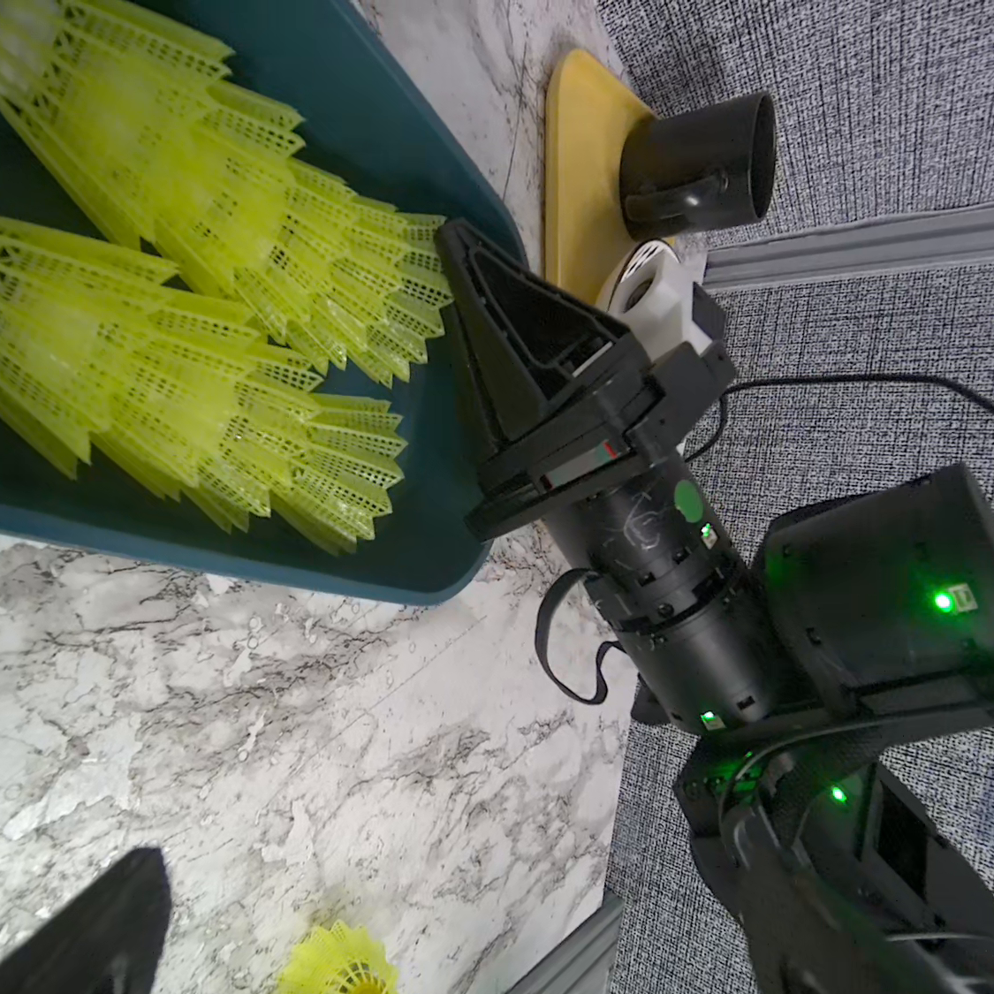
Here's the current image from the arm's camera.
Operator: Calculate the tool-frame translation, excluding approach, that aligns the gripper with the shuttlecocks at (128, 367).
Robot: Shift 85 millimetres left and 55 millimetres up.
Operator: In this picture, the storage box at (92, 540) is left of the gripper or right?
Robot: Left, judging by the image.
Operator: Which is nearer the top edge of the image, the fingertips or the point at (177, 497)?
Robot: The point at (177, 497) is nearer the top of the image than the fingertips.
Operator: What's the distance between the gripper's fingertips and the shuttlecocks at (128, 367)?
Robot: Something like 142 millimetres.
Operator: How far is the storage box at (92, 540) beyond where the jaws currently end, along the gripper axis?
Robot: 62 millimetres along the approach axis.
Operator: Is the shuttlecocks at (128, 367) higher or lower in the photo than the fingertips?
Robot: The shuttlecocks at (128, 367) is higher in the photo.
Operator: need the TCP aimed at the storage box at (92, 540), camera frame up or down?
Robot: It's up.
